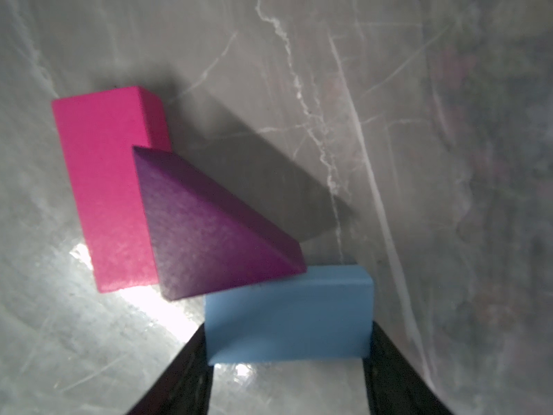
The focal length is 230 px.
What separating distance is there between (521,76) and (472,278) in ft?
0.26

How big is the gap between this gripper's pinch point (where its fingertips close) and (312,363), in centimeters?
1.8

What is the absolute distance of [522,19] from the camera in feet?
0.30

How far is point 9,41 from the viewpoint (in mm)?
80

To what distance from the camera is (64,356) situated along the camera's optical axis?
0.311 ft

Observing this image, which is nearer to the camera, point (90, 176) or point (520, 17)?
point (90, 176)

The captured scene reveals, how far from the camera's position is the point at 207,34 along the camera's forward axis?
0.276 feet

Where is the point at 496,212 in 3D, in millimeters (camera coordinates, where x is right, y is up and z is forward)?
(94, -2, 100)

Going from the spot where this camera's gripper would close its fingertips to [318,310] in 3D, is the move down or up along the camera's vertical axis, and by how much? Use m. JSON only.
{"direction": "up", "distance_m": 0.017}

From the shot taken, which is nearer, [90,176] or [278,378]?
[90,176]

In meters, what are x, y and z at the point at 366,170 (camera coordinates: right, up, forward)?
(0.036, 0.014, 0.094)

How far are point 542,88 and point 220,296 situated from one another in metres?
0.15

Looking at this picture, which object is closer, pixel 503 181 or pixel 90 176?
pixel 90 176

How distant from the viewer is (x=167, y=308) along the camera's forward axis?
0.312ft

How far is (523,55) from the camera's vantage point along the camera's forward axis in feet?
0.30

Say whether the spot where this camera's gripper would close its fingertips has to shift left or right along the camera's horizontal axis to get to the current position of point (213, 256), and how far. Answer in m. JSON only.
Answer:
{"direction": "left", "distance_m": 0.021}

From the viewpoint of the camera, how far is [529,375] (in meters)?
0.11

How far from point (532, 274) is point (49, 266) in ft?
0.67

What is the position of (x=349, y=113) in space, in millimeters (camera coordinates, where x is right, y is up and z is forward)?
(28, 34, 91)

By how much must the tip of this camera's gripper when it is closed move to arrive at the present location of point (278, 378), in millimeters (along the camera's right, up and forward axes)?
(-3, -18, 5)

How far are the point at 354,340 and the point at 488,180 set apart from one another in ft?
0.27

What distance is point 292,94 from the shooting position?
89 millimetres

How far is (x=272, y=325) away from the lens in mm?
80

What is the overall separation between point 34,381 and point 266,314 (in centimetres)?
10.2

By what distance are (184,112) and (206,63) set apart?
0.02 m
